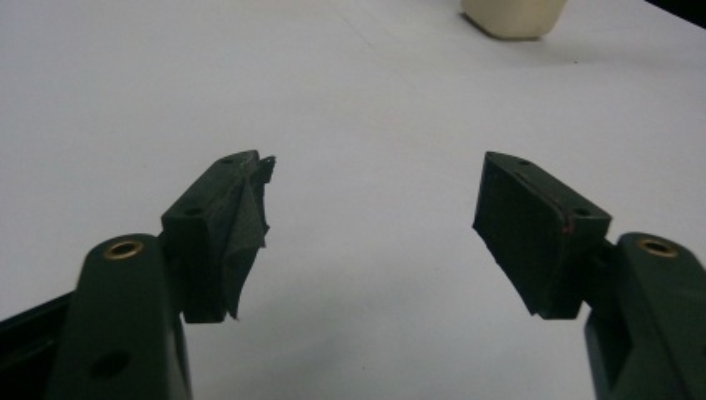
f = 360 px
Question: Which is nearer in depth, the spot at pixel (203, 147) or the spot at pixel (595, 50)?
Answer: spot at pixel (203, 147)

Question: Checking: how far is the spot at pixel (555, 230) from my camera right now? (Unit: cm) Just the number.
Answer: 7.7

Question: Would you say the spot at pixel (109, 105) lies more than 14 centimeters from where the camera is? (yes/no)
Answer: Yes.

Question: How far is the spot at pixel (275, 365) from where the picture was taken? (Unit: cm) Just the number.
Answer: 12.6

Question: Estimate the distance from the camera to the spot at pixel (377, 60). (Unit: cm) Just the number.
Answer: 29.2

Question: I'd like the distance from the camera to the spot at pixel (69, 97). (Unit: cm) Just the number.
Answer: 20.4

